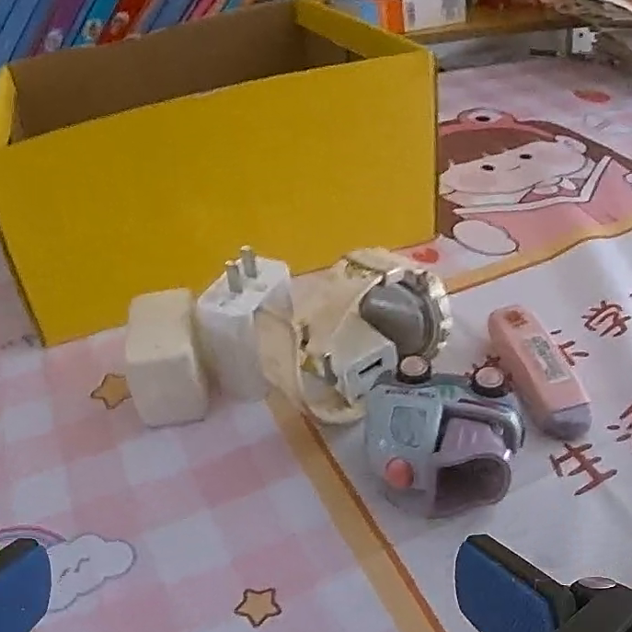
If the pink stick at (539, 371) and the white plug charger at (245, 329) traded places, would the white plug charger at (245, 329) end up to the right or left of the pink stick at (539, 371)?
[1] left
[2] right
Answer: [2]
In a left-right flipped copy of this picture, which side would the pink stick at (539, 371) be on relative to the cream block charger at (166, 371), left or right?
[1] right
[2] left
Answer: [2]
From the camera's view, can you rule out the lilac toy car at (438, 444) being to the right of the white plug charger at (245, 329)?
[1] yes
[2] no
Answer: [2]
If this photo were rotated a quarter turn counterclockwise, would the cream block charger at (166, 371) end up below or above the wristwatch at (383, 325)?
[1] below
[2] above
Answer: [1]
